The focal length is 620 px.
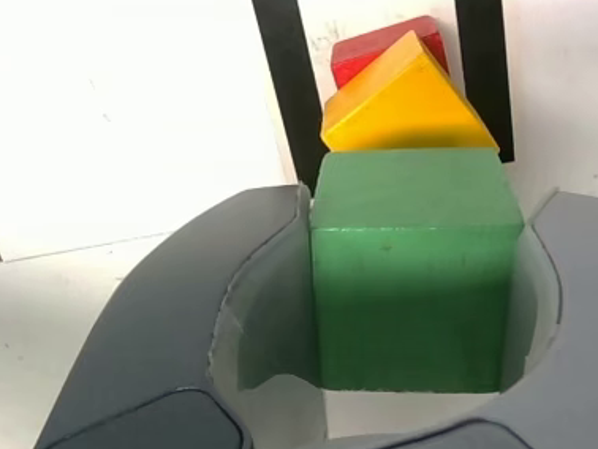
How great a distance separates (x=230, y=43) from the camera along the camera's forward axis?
0.262 meters

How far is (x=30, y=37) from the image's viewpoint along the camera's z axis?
0.876 ft

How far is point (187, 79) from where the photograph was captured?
270 mm

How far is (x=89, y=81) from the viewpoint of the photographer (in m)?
0.274

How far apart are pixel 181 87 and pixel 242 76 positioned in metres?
0.028

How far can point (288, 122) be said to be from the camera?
275 mm

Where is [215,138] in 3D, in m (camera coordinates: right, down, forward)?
(-0.037, -0.039, 0.281)

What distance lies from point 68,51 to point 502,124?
0.189 metres

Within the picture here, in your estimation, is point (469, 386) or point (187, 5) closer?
point (469, 386)

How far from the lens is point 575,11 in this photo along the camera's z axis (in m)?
0.246

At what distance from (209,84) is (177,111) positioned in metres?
0.019

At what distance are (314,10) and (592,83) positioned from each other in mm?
120

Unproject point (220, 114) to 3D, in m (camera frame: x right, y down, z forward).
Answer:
(-0.034, -0.048, 0.276)

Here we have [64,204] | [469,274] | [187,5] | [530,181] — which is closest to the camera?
[469,274]

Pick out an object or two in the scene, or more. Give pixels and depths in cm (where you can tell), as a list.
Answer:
- yellow cube (407, 111): 18.7 cm
- red cube (377, 48): 22.5 cm
- green cube (412, 274)

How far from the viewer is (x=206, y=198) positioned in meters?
0.295

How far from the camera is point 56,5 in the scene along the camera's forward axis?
0.854ft

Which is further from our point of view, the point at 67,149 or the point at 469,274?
the point at 67,149
